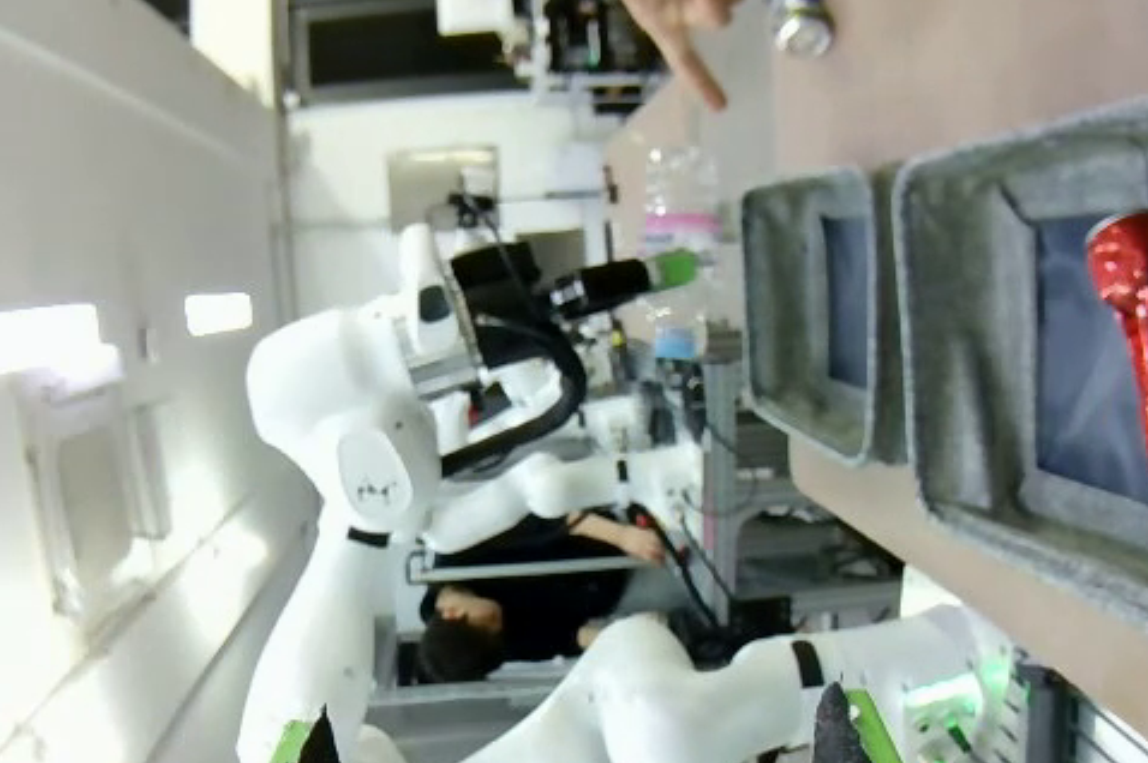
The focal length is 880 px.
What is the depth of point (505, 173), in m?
6.235
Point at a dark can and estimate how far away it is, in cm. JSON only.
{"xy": [800, 22], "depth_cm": 69.9}
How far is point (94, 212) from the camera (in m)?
3.064
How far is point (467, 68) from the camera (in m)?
6.146
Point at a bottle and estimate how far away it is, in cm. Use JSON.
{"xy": [683, 173], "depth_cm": 64.2}
